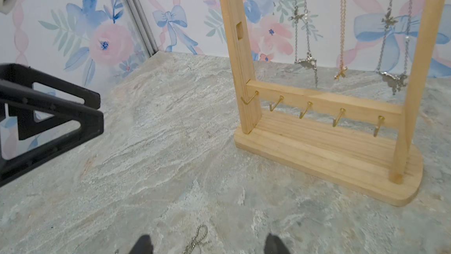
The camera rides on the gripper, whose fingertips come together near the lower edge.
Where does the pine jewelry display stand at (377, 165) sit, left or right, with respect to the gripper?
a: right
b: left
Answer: a
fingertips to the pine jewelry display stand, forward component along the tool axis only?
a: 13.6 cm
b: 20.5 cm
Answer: b
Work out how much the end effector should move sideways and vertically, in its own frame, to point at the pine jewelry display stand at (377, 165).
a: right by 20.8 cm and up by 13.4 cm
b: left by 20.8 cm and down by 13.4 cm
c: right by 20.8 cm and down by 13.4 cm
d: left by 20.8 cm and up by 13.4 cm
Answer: c
